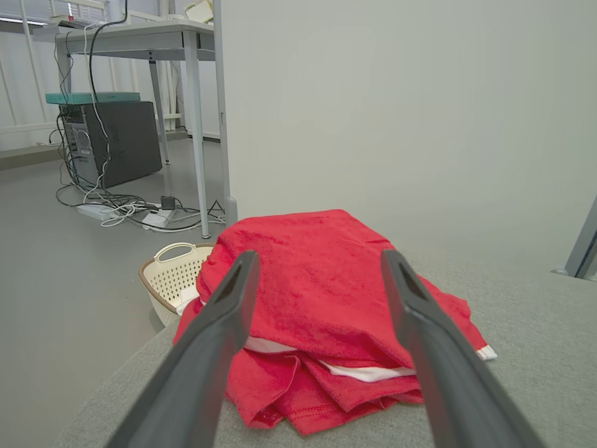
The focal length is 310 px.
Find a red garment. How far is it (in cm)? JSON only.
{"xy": [323, 315], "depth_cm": 23.4}
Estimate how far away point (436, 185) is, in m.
0.742
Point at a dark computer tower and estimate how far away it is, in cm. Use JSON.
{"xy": [126, 116], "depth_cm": 161.9}
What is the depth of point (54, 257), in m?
1.076
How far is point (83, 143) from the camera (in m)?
1.511
